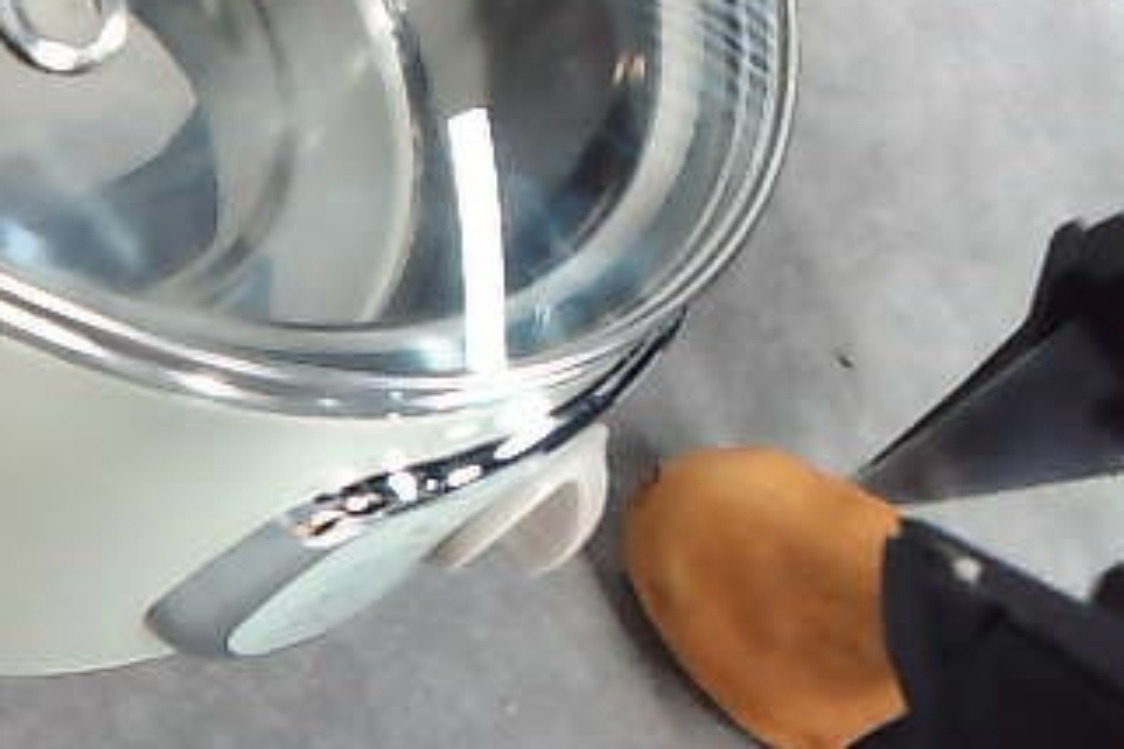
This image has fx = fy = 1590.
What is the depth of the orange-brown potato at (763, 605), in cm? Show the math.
Actual span ≈ 7.0 cm
Edges: (763, 449), (763, 743)
Span in pixels = 743 - 449 = 294 px
Distance from the camera = focal length · actual span / span in pixels = 1590 · 7.0 / 294 = 37.9 cm
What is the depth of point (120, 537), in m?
0.223
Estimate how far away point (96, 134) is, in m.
0.335
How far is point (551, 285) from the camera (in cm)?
24.5
